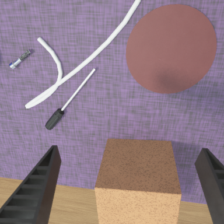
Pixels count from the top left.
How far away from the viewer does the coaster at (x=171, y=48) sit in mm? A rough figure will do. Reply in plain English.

About 243 mm from the camera.

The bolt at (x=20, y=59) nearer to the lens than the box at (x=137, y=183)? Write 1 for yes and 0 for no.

0

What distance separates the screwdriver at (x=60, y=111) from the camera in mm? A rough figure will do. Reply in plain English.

That's 297 mm.

